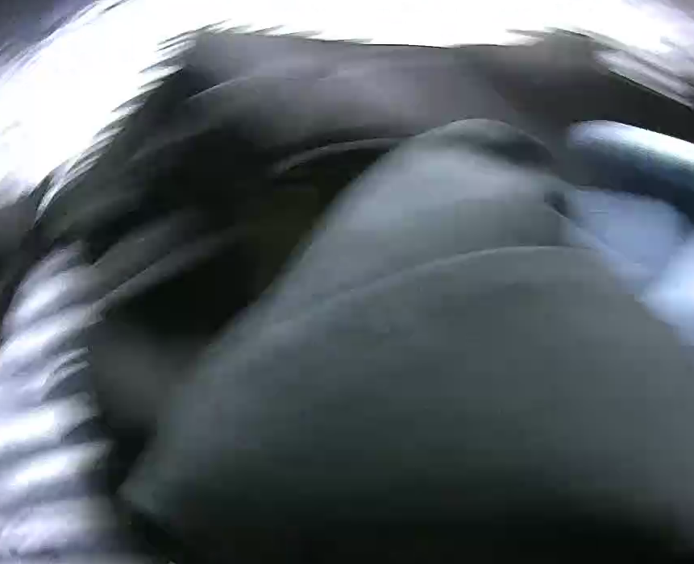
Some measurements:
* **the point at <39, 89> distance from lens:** 0.359 metres
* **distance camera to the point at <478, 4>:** 0.274 metres
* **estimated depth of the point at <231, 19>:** 0.323 metres
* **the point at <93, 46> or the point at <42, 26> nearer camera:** The point at <93, 46>
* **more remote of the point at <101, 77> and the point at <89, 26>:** The point at <89, 26>
